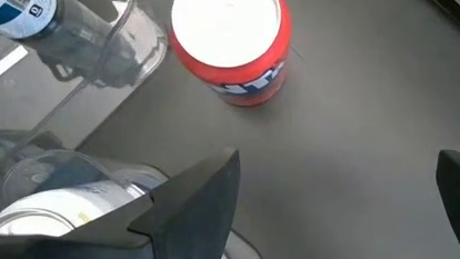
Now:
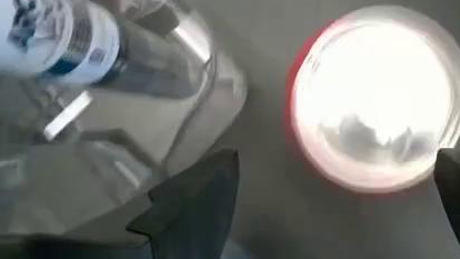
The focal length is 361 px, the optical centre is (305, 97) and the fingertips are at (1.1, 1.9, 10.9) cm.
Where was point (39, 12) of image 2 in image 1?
out of view
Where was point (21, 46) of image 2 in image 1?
out of view
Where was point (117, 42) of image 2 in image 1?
[54, 4]
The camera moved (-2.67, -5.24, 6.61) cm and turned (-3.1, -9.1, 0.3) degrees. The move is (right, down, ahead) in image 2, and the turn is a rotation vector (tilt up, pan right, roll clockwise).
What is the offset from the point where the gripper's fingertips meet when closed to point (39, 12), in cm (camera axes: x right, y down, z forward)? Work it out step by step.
Same point in image 1: out of view, so can't triangulate
Depth by eye ≈ 17.1 cm
Right of the camera ≈ -12.8 cm
Down from the camera ≈ -4.1 cm
From the fingertips = (right, down, depth) - fingertips = (-12.8, -4.1, 17.1) - (1.1, 1.9, 10.9) = (-13.9, -6.0, 6.2) cm
Would closing now pinch that exact spot? no
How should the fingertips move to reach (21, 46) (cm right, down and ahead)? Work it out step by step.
Same point in image 1: out of view, so can't triangulate
Depth by eye ≈ 16.8 cm
Right of the camera ≈ -13.4 cm
Down from the camera ≈ -2.4 cm
From the fingertips = (right, down, depth) - fingertips = (-13.4, -2.4, 16.8) - (1.1, 1.9, 10.9) = (-14.5, -4.3, 5.9) cm
Would closing now pinch that exact spot? no
